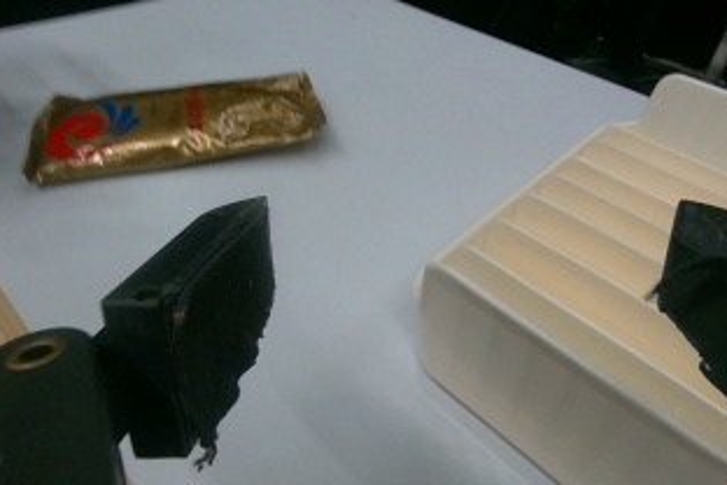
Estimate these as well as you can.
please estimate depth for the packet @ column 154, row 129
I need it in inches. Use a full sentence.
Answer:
In this image, the depth of the packet @ column 154, row 129 is roughly 13.6 inches.
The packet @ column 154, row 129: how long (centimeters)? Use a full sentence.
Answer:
A ruler laid along the packet @ column 154, row 129 would read about 19.2 centimeters.
